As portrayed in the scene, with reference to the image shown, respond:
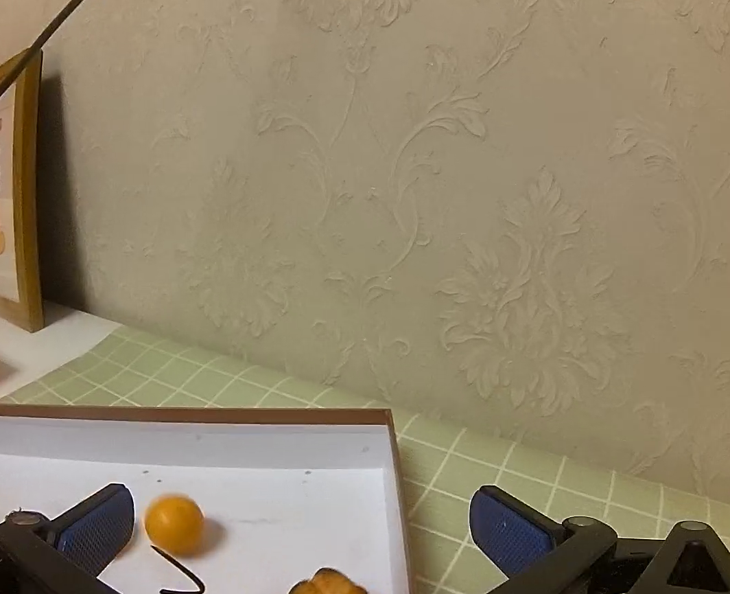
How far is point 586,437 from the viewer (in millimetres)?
342

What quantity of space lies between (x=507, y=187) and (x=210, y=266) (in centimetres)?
28.3

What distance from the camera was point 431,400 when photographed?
1.311ft

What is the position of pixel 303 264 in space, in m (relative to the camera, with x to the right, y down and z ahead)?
(-0.050, -0.027, 0.421)

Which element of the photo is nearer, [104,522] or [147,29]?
[104,522]

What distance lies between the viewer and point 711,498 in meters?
0.296

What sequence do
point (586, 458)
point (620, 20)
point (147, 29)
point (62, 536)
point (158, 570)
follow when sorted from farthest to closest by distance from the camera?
point (147, 29)
point (586, 458)
point (620, 20)
point (158, 570)
point (62, 536)

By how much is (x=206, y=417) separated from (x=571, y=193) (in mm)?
271

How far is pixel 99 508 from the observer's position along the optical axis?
0.310 feet

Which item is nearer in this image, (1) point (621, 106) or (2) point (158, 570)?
(2) point (158, 570)

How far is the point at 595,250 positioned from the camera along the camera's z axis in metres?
0.307

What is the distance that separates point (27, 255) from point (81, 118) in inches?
6.83

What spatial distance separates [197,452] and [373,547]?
0.430 feet

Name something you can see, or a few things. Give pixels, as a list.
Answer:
- white-lined box [390, 476]

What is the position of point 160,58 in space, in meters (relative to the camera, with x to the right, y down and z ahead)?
(-0.183, -0.232, 0.422)

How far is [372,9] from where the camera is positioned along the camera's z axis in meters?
0.324

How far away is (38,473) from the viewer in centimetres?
29.3

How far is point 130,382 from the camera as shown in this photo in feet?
1.372
